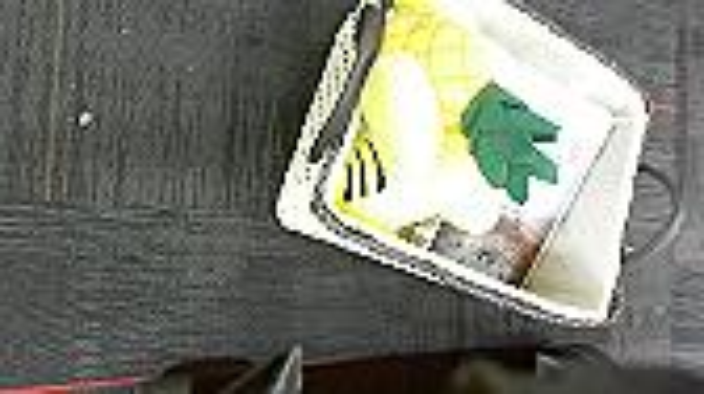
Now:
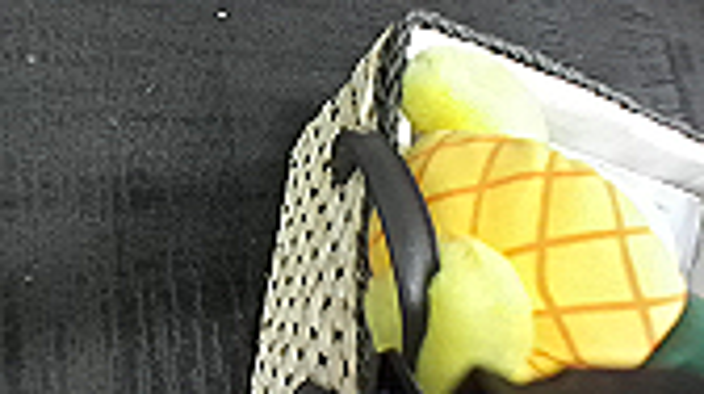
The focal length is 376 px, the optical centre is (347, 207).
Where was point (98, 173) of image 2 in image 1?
[230, 19]
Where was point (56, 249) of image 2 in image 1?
[204, 56]
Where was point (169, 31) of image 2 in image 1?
out of view
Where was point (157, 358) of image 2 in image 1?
[246, 133]
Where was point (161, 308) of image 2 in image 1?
[253, 106]
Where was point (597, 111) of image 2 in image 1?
[537, 29]
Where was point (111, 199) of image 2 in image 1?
[235, 35]
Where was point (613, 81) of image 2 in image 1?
[615, 47]
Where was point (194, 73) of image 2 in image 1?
out of view
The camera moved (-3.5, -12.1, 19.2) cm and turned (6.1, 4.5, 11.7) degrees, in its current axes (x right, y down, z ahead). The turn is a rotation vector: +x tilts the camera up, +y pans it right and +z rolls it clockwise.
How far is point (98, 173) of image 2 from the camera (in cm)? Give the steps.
In image 1: (230, 19)
Lens distortion: small
Without the rotation = (230, 19) rotated by (-6.1, -4.5, -11.7) degrees = (171, 91)
Disparity in y = 91 - 173 = -82 px
Pixels from centre = 91 - 207 = -116 px
Depth = (focal length * move down - pixels from centre * move ahead) / disparity = (376 * (-12.1) - (-116) * 19.2) / (-82) = (-4549.6 - (-2227.2)) / (-82) = -2322.4 / (-82) = 28.3 cm
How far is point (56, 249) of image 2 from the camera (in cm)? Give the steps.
In image 1: (204, 56)
Lens distortion: small
Without the rotation = (204, 56) rotated by (-6.1, -4.5, -11.7) degrees = (150, 131)
Disparity in y = 131 - 249 = -118 px
Pixels from centre = 131 - 207 = -76 px
Depth = (focal length * move down - pixels from centre * move ahead) / disparity = (376 * (-12.1) - (-76) * 19.2) / (-118) = (-4549.6 - (-1459.2)) / (-118) = -3090.4 / (-118) = 26.2 cm
